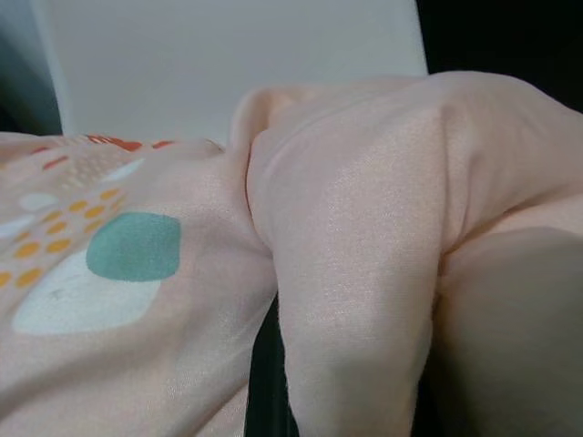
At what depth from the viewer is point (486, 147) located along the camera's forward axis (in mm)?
71

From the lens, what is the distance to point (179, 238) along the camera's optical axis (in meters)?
0.099

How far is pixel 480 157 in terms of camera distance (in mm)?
70

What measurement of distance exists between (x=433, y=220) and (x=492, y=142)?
0.024m

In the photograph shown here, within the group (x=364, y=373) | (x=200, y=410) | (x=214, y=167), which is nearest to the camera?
(x=364, y=373)

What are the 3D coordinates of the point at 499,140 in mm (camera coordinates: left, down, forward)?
(-42, -15, 74)

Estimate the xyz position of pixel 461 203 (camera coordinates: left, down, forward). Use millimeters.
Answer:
(-32, -2, 69)

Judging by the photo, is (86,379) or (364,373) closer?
(364,373)

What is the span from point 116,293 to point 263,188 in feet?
0.146

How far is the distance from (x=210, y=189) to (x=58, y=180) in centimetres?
7.7

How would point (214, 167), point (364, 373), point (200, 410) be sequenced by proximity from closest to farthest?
point (364, 373), point (200, 410), point (214, 167)

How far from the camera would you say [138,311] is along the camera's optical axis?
8.7 centimetres

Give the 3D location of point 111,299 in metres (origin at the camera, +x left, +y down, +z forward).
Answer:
(0.043, 0.021, 0.089)

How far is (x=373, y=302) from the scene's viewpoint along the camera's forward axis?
0.187 ft

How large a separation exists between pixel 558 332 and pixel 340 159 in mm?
50

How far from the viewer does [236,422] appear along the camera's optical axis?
7.7 centimetres

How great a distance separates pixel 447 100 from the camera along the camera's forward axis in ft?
0.230

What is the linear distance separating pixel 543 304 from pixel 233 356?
0.063 meters

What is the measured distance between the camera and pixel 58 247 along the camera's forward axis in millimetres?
107

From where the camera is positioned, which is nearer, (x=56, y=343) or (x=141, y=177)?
(x=56, y=343)

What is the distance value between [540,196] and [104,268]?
0.107m

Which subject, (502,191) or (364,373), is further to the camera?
(502,191)

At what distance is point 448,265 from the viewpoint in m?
0.070
